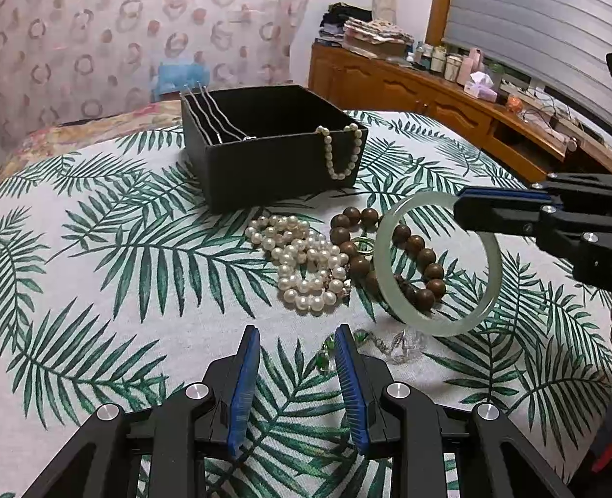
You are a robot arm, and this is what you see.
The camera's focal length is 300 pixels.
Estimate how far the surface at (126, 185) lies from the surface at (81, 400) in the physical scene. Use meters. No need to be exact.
Approximately 0.19 meters.
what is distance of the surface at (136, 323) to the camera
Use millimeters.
I'd estimate 144 millimeters.
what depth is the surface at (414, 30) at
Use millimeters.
It's about 1566 millimeters away.
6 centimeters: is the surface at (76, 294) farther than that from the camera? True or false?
True
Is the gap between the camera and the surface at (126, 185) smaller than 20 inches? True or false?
True
